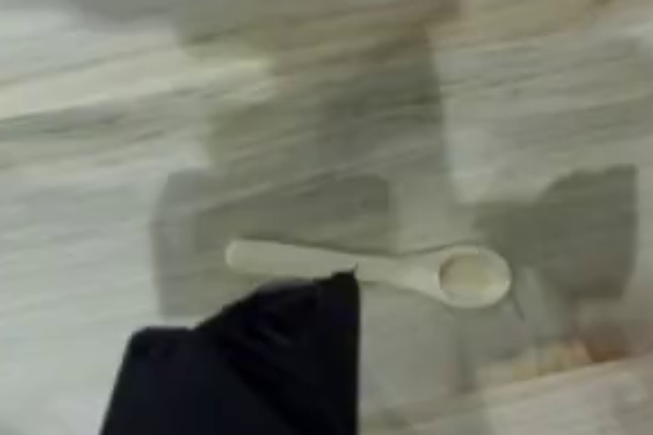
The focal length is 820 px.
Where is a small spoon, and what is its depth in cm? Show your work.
Location: (461, 273)
Endpoints: (236, 271), (510, 277)
Size in the image = √((510 − 236)² + (277 − 271)²) = 274 px
Real size ≈ 10.9 cm
Depth = focal length × real size / size in the image = 820 × 10.9 / 274 = 32.6 cm
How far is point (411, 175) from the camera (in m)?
0.323
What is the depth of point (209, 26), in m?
0.303
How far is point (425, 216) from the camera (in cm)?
32.6
